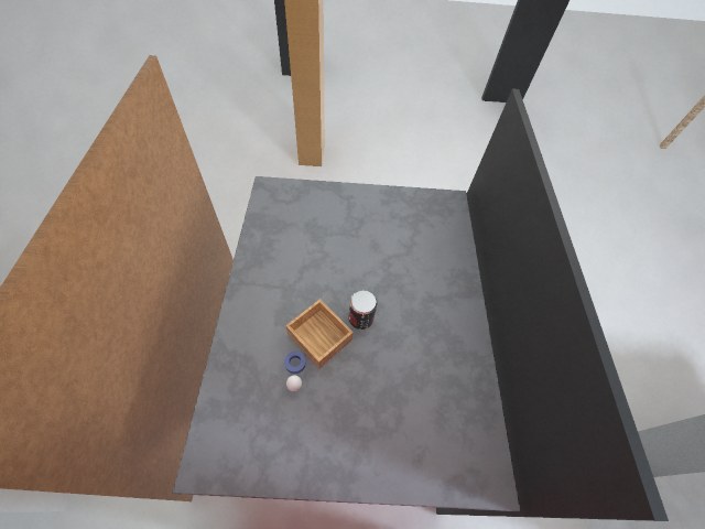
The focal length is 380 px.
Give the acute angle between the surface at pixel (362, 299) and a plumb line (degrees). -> Approx. 90 degrees
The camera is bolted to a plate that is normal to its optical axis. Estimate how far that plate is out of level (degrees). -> Approx. 33 degrees
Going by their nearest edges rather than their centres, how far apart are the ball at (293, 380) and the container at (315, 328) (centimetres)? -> Approx. 5.6 centimetres
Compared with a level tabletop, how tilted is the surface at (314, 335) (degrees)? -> Approx. 0 degrees
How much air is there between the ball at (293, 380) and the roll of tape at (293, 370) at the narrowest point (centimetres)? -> Approx. 1.1 centimetres
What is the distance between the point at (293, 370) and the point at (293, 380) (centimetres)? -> Approx. 3.9 centimetres
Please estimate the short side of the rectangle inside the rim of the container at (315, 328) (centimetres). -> Approx. 10.9 centimetres
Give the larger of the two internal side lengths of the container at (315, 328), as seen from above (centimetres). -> Approx. 12.3 centimetres
